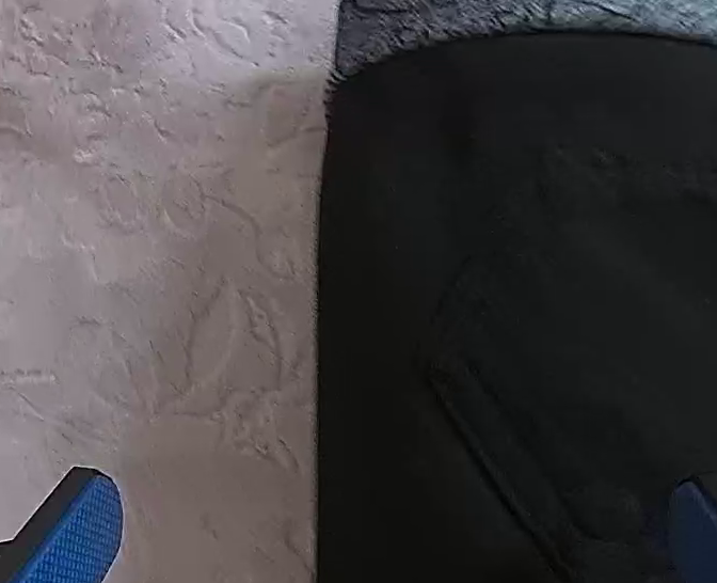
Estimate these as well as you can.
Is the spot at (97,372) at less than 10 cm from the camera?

No.

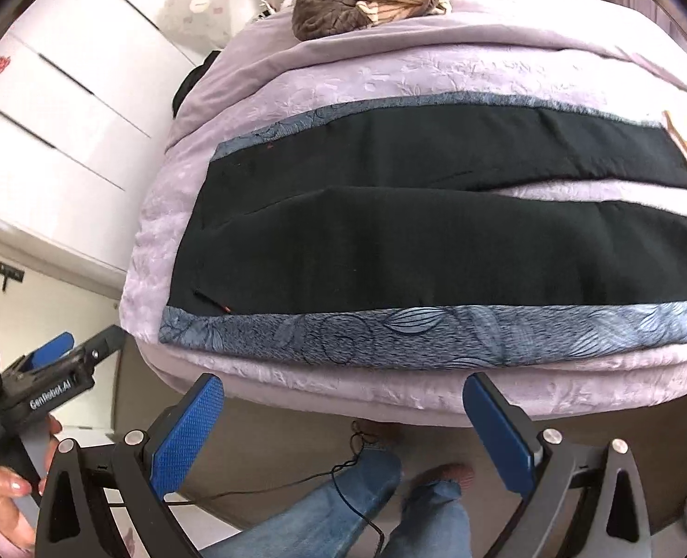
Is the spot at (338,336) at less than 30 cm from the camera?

Yes.

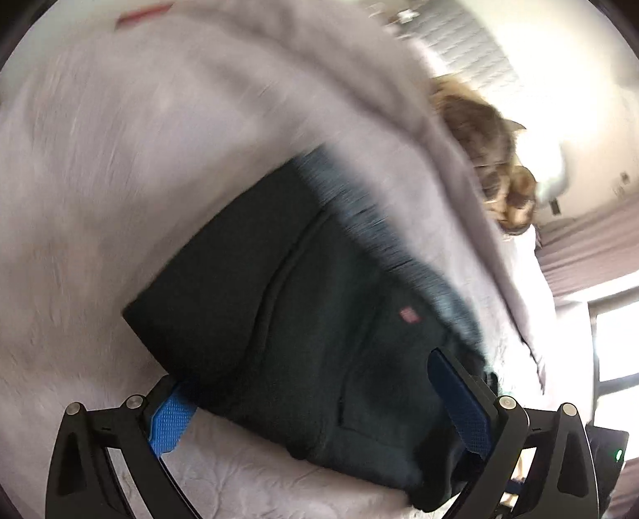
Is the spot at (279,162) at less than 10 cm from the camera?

No.

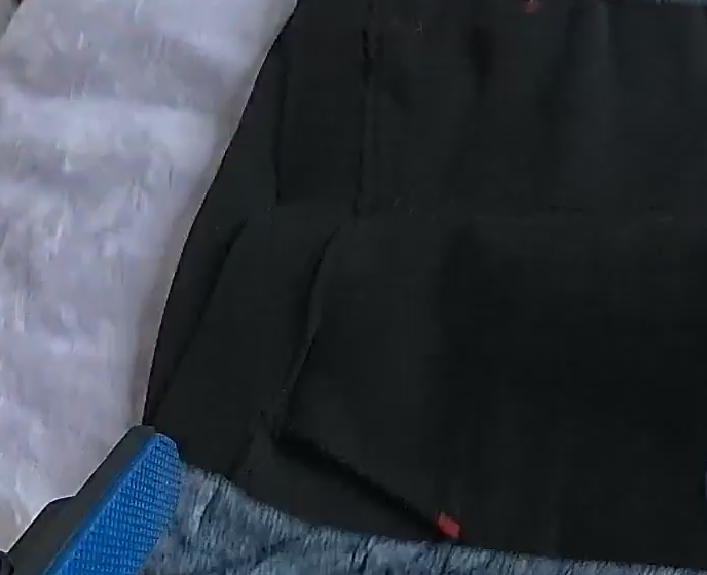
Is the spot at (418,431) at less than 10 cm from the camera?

No.

